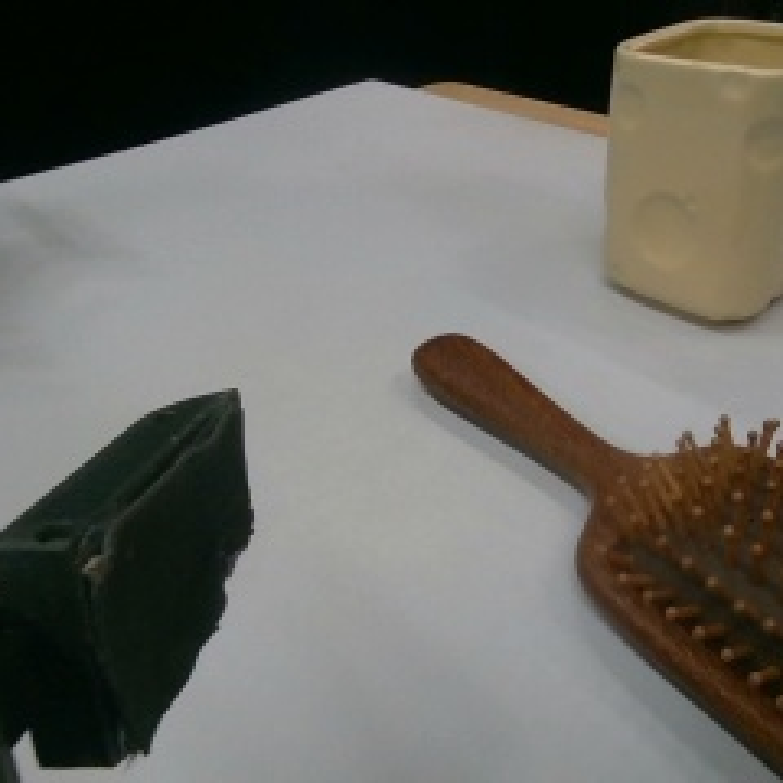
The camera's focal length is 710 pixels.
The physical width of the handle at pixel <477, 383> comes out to 22 millimetres.
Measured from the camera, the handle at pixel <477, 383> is 270 millimetres away.
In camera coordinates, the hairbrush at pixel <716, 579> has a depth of 181 millimetres.
